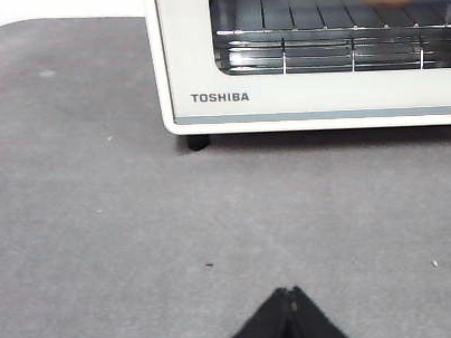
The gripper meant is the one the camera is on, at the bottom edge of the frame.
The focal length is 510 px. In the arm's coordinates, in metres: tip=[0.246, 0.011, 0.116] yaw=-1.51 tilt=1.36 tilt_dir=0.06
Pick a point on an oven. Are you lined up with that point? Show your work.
Oven: pixel (368, 98)
Where the gripper would land if lowered vertically: below the image
Error right in the image ≈ 0.059 m
Error up in the image ≈ 0.269 m
Image right, in the arm's axes = (cos(yaw), sin(yaw)) = (cos(-1.51), sin(-1.51)) = (0.061, -0.998)
Image up, in the arm's axes = (-sin(yaw), cos(yaw)) = (0.998, 0.061)
Move = error right × image right + error up × image up = 0.059 × (0.061, -0.998) + 0.269 × (0.998, 0.061) = (0.272, -0.042) m
Target = tip + move = (0.246, 0.011) + (0.272, -0.042) = (0.518, -0.031) m
Distance to move = √(0.272² + (-0.042)²) = 0.275 m
Lined up (within 0.02 m)? 0.275 ≥ 0.02, so no
